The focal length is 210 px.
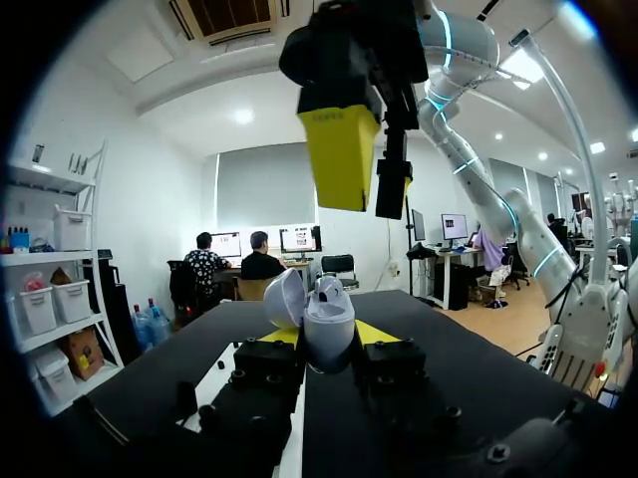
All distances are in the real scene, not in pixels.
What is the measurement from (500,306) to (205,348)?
2.656 meters

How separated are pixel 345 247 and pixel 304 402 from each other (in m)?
2.762

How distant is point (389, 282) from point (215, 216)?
2.807 meters

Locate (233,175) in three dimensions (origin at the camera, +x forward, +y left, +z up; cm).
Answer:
(292.4, 148.0, 105.0)

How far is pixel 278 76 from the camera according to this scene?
4.687 feet

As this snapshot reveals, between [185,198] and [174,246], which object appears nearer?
[174,246]

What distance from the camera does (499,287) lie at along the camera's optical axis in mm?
1906

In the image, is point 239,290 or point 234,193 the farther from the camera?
point 234,193

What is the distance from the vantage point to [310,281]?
264.5 cm

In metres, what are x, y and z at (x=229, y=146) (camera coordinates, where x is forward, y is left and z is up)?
(2.727, 1.517, 1.476)

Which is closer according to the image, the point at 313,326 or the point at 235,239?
the point at 313,326

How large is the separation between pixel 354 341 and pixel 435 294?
2.818m

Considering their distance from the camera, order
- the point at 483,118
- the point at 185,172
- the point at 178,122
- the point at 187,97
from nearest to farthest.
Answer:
the point at 187,97 < the point at 178,122 < the point at 483,118 < the point at 185,172

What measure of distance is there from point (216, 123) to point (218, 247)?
1650 mm

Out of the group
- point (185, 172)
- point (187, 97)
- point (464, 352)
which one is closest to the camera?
point (464, 352)

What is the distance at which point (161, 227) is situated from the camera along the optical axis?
6.400 ft

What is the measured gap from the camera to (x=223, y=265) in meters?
2.163

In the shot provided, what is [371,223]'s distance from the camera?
117.27 inches

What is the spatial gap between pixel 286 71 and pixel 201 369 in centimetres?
41.7

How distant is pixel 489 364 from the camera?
20.6 centimetres

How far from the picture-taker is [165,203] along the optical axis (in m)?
2.021

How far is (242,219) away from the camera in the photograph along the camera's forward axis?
9.535 feet

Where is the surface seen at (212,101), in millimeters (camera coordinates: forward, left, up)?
(1562, 1202, 1475)
